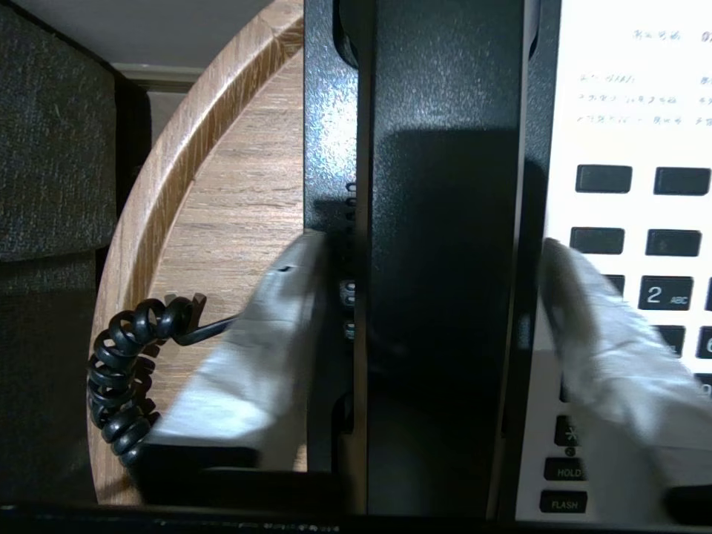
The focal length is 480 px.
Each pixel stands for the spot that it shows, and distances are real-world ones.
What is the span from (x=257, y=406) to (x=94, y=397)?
0.150 meters

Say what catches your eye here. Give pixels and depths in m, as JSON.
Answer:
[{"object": "white keypad panel", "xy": [699, 222], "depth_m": 0.130}, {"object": "long black plastic phone handset", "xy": [443, 253], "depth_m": 0.084}]

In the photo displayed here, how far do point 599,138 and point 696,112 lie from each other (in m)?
0.027

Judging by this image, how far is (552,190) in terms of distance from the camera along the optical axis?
0.437ft

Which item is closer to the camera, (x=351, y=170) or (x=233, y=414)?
(x=233, y=414)

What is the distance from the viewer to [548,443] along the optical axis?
5.79 inches

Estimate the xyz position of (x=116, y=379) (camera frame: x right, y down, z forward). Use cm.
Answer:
(-8.8, 4.2, 18.3)

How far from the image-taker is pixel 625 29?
5.01 inches

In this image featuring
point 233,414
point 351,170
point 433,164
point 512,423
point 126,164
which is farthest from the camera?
point 126,164

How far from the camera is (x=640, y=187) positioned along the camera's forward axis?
13.0 cm

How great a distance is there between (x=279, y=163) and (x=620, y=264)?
0.125 metres

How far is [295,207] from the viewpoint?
0.187 meters

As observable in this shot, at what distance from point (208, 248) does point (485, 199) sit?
0.444ft

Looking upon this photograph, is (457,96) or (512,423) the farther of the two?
(512,423)

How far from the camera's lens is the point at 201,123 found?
0.188 m

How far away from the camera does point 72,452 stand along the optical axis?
0.667 m

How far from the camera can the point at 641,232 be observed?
5.19 inches

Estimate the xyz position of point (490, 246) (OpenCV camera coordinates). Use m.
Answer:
(0.024, -0.004, 0.083)
